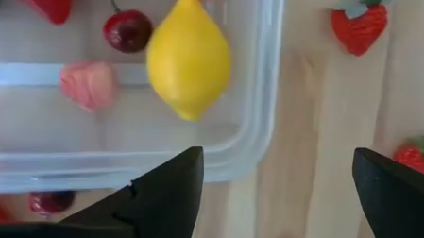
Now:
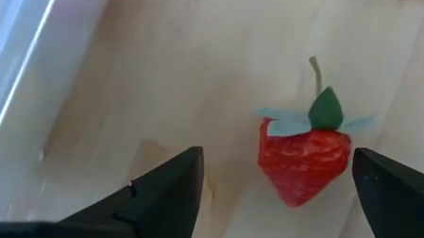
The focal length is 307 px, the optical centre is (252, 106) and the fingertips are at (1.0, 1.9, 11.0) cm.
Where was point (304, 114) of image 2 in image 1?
[357, 3]
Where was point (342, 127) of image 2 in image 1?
[382, 1]
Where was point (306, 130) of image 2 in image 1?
[365, 11]
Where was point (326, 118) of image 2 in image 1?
[373, 0]
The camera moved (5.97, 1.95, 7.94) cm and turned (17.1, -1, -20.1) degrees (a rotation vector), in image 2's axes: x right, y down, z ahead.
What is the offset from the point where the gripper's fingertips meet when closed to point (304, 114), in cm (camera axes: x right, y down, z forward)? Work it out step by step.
Match in image 1: (357, 3)
Lens distortion: small
With the camera's turn undone = (357, 3) rotated by (-17.1, 1, 20.1) degrees = (372, 137)
Parallax in x = 372 - 304 = 68 px
Pixels from centre = 372 - 252 = 120 px
Depth = (focal length * move right - pixels from centre * move ahead) / parallax = (307 * 5.97 - 120 * 7.94) / 68 = (1832.79 - 952.8) / 68 = 879.99 / 68 = 12.9 cm
Right of the camera = (x - centre x) * depth / focal length = (304 - 252) * 12.9 / 307 = 2.2 cm
Down from the camera = (y - centre y) * depth / focal length = (114 - 106) * 12.9 / 307 = 0.3 cm
Offset = (right, down, depth) - fingertips = (2.2, 0.3, 12.9) - (1.0, 1.9, 11.0) = (1.2, -1.6, 1.9) cm
Would closing now pinch that exact spot? no
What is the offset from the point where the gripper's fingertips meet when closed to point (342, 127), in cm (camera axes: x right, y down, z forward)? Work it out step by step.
Match in image 1: (382, 1)
Lens distortion: small
With the camera's turn undone = (382, 1) rotated by (-17.1, 1, 20.1) degrees = (396, 144)
Parallax in x = 396 - 342 = 54 px
Pixels from centre = 396 - 252 = 144 px
Depth = (focal length * move right - pixels from centre * move ahead) / parallax = (307 * 5.97 - 144 * 7.94) / 54 = (1832.79 - 1143.36) / 54 = 689.43 / 54 = 12.8 cm
Right of the camera = (x - centre x) * depth / focal length = (342 - 252) * 12.8 / 307 = 3.8 cm
Down from the camera = (y - centre y) * depth / focal length = (127 - 106) * 12.8 / 307 = 0.9 cm
Offset = (right, down, depth) - fingertips = (3.8, 0.9, 12.8) - (1.0, 1.9, 11.0) = (2.8, -1.0, 1.8) cm
Would closing now pinch that exact spot? no
